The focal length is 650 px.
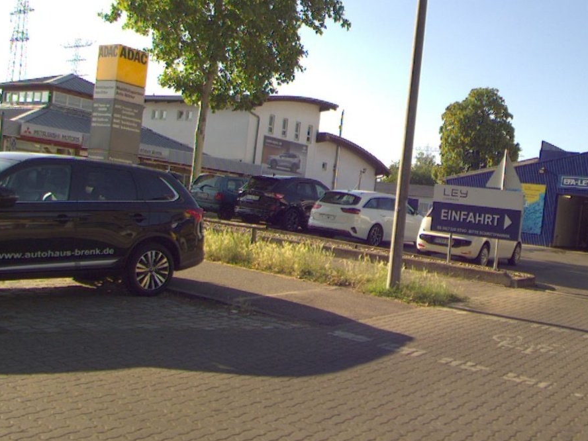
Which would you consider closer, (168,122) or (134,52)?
(134,52)

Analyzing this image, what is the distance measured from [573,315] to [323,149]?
4597cm

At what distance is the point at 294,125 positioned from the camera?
5200 cm

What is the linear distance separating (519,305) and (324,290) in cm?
323

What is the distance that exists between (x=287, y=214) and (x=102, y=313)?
11.9 metres

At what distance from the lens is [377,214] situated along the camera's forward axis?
57.6ft

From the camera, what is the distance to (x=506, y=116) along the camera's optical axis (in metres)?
68.6

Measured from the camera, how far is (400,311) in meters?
9.05

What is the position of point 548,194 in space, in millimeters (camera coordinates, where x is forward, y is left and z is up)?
(28698, -11673, 1172)

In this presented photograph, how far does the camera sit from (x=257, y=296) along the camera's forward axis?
30.2 feet

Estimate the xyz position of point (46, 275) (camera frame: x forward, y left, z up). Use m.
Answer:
(7.93, 2.77, -0.60)

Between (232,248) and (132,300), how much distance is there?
14.4 feet

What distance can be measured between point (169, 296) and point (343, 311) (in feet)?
7.64

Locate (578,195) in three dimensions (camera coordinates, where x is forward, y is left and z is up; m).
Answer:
(27.79, -12.71, 1.10)

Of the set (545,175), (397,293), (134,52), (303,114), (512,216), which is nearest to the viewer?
(397,293)

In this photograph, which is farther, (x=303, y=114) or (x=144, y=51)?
(x=303, y=114)

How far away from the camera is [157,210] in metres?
8.97

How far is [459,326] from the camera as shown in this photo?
8.16 meters

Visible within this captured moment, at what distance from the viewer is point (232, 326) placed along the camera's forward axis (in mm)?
7453

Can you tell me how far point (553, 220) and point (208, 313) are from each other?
78.9 feet

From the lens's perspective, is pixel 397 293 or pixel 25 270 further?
pixel 397 293

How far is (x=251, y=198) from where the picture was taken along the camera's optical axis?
64.2ft

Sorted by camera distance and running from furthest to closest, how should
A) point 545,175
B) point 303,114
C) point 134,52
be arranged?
1. point 303,114
2. point 545,175
3. point 134,52
